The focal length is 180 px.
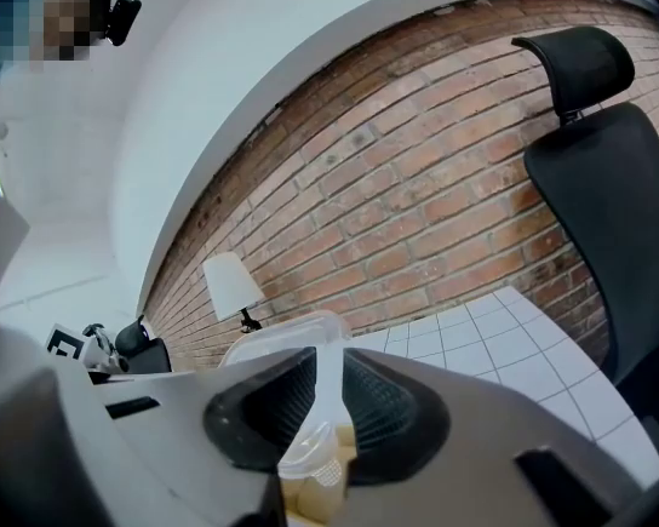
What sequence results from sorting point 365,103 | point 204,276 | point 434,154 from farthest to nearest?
point 204,276 > point 365,103 > point 434,154

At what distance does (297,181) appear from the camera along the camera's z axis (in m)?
0.482

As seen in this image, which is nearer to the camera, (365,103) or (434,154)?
(434,154)

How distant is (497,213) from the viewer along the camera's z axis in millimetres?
307

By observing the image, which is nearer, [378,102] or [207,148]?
[378,102]

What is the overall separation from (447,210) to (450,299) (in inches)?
8.23

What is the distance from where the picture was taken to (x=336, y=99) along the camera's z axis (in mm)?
383

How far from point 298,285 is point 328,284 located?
0.104 meters

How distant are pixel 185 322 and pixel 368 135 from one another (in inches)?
58.34

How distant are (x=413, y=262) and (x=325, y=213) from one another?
0.829 feet

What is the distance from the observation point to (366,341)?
1.422 feet

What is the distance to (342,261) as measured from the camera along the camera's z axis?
48.1 centimetres

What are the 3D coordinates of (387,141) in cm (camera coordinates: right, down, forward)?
(13.4, -28.4, 36.8)

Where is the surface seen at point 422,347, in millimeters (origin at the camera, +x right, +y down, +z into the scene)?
(174, 158, 307)

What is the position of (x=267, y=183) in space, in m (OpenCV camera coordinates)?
(-0.194, -0.249, 0.526)

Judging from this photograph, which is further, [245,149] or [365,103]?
[245,149]

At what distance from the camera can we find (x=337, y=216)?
1.505 ft

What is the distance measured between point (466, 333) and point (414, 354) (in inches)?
3.97

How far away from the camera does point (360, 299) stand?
19.08 inches

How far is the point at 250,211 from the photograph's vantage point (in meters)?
0.578

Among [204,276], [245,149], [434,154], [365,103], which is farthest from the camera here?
[204,276]

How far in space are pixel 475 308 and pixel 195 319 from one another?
4.333 ft

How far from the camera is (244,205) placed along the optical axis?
584mm
